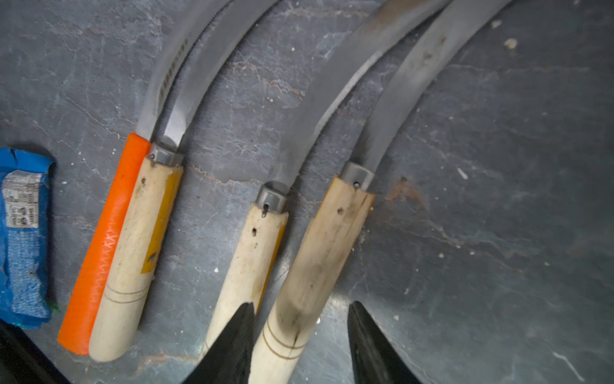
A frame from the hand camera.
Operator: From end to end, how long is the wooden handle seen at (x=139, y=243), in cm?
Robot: Approx. 12.5 cm
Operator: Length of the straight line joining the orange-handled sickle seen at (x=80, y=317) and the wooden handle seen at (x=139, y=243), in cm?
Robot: Approx. 7.4 cm
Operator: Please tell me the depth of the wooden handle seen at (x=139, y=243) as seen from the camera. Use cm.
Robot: Approx. 12.5 cm
